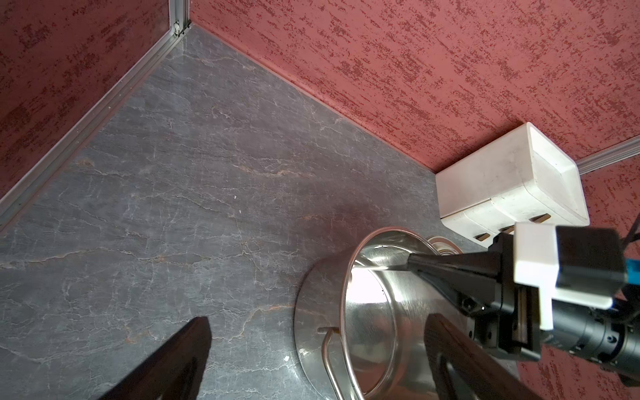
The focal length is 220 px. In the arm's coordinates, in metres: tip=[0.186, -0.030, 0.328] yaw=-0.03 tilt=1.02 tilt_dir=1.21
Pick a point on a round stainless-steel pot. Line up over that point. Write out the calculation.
Round stainless-steel pot: pixel (365, 304)
Going straight down, the gripper lands at: (221, 322)
Gap right in the picture ≈ 0.284 m
Gap up in the picture ≈ 0.030 m
Picture right, in the arm's axes = (cos(yaw), sin(yaw)) = (cos(-0.03), sin(-0.03)) = (1.000, -0.030)
Picture up, in the arm's axes = (-sin(yaw), cos(yaw)) = (0.030, 1.000)
Move = gap right × picture right + gap up × picture up = 0.284 × (1.000, -0.030) + 0.030 × (0.030, 1.000) = (0.285, 0.021) m
Goal = tip + move = (0.186, -0.030) + (0.285, 0.021) = (0.471, -0.009) m
Length of the move = √(0.285² + 0.021²) = 0.286 m
Already lined up (within 0.02 m)? 0.286 ≥ 0.02, so no
